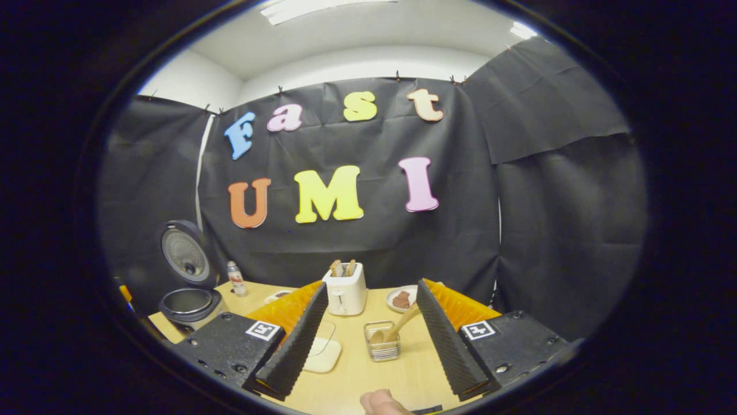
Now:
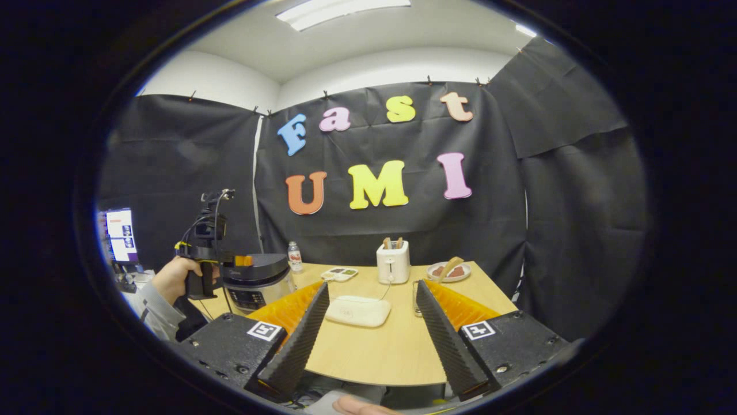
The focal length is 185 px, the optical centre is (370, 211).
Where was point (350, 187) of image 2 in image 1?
[296, 197]
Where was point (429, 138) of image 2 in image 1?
[390, 139]
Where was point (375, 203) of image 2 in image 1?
[325, 216]
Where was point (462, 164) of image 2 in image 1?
[427, 170]
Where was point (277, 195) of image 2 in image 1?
[220, 205]
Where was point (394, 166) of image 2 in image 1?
[347, 172]
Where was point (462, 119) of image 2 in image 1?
[431, 119]
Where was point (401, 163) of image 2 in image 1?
[355, 169]
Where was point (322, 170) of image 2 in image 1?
[266, 177]
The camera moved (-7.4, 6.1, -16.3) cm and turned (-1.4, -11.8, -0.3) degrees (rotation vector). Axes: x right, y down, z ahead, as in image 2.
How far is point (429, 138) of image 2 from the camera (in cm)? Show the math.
Match in image 1: (390, 139)
Lens distortion: too large to triangulate
Estimated depth ≈ 108.1 cm
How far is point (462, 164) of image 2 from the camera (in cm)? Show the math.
Match in image 1: (427, 170)
Lens distortion: too large to triangulate
Estimated depth ≈ 100.0 cm
